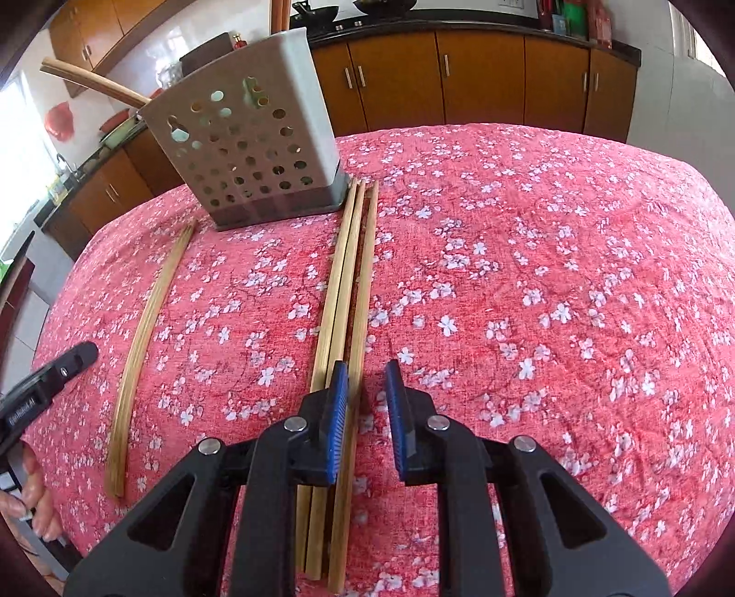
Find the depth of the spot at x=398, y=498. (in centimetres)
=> 9.3 centimetres
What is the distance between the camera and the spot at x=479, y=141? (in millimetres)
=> 238 millimetres
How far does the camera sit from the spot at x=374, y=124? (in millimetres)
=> 1143 millimetres
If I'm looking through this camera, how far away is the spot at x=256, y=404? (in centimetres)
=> 12.8 centimetres
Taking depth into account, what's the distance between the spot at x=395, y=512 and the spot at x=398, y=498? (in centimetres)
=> 0.6 centimetres
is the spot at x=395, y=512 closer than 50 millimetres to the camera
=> No
